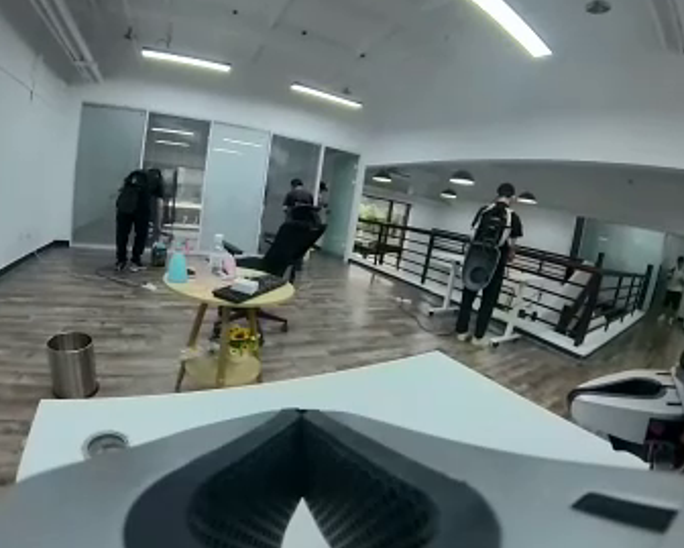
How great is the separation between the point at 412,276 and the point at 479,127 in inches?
106.33

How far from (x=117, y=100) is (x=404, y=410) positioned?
5.56 m

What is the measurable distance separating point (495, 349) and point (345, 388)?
9.631ft

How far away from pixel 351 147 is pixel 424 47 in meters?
2.44

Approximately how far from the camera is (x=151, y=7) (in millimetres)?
2876

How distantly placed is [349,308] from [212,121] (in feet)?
12.52

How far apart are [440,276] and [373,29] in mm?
4068

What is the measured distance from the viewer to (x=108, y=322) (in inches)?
78.09

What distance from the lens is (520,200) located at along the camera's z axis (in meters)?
4.38

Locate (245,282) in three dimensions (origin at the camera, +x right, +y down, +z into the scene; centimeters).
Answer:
(-37.8, 3.4, 116.9)

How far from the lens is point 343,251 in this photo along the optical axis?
20.307 feet

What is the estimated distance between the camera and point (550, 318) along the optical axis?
368.7cm

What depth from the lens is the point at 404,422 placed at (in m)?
0.52

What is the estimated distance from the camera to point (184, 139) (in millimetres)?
4376

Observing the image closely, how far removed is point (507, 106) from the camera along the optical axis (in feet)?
11.70

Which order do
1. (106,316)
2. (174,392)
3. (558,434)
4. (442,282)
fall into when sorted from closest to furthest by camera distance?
(558,434), (174,392), (106,316), (442,282)

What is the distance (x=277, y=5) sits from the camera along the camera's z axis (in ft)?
10.31

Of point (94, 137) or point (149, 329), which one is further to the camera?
point (94, 137)

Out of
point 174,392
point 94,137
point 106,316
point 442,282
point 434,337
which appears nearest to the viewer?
point 174,392

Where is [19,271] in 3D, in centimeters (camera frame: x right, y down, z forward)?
(-356.9, 1.9, 236.4)

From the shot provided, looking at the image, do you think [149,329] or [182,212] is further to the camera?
[182,212]

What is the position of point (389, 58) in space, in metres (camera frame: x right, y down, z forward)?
(0.850, -3.439, 4.335)

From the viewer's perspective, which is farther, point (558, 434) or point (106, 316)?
point (106, 316)
